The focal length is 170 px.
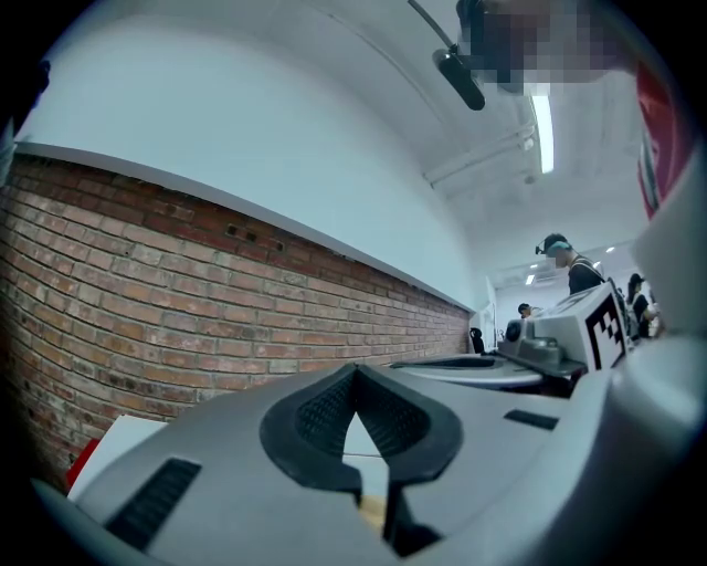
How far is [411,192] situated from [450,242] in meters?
0.923

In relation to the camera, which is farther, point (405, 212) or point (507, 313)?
point (507, 313)

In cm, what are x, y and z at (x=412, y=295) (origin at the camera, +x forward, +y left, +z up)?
(128.5, -47.8, -10.0)

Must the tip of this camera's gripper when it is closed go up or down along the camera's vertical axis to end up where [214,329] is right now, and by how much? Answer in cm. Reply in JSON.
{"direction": "down", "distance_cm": 10.2}

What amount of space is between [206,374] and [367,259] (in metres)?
0.826

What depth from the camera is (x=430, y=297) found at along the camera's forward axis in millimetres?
1505

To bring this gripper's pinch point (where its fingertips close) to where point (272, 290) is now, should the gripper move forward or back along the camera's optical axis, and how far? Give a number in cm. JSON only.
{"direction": "forward", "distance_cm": 49.9}

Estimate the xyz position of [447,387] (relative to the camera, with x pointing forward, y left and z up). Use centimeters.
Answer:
(6.4, -4.4, -4.9)

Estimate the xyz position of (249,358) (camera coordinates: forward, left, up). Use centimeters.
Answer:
(50.6, 36.4, -26.7)

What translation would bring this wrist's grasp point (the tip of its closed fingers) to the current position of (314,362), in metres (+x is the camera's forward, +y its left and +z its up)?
(0.558, 0.172, -0.285)

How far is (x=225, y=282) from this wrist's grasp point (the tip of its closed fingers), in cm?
59.7

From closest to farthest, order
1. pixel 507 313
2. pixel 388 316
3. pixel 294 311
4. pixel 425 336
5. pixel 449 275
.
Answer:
pixel 294 311, pixel 388 316, pixel 425 336, pixel 449 275, pixel 507 313

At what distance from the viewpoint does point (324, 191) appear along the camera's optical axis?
0.680 meters

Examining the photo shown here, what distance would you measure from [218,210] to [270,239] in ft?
0.767

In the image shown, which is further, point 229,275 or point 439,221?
point 439,221

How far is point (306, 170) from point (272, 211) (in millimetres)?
278

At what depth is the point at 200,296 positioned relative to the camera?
0.439m

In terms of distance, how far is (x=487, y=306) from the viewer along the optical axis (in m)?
2.589

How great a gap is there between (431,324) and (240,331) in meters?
1.482

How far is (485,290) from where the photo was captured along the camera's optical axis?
2.592 metres

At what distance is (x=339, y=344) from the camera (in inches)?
30.28

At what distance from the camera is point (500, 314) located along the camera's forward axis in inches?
142.40

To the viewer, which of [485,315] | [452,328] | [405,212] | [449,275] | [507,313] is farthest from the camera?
[507,313]

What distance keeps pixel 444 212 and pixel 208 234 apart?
243.5 centimetres

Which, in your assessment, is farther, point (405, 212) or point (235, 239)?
point (405, 212)

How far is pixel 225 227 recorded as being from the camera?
1.702ft

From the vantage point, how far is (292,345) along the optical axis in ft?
2.038
